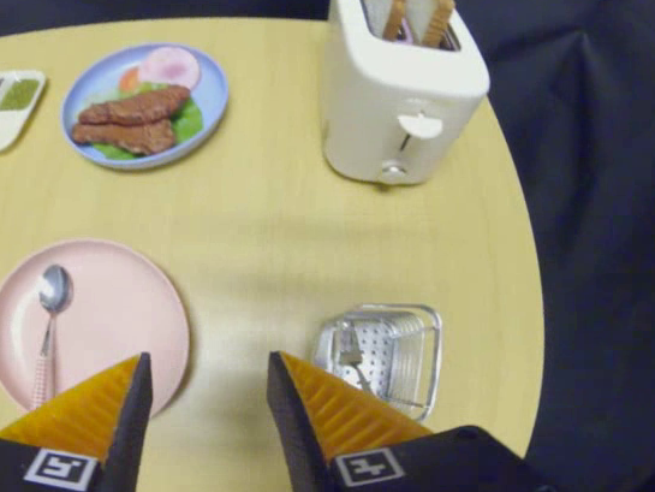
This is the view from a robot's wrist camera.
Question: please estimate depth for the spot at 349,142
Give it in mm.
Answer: 359 millimeters

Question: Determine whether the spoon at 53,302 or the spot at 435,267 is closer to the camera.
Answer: The spoon at 53,302

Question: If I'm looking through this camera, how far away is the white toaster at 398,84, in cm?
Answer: 27.9 centimeters

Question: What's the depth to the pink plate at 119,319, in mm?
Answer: 311 millimeters

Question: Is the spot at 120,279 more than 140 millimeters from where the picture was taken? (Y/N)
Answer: Y

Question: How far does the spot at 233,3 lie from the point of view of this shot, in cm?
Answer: 54.3 centimeters

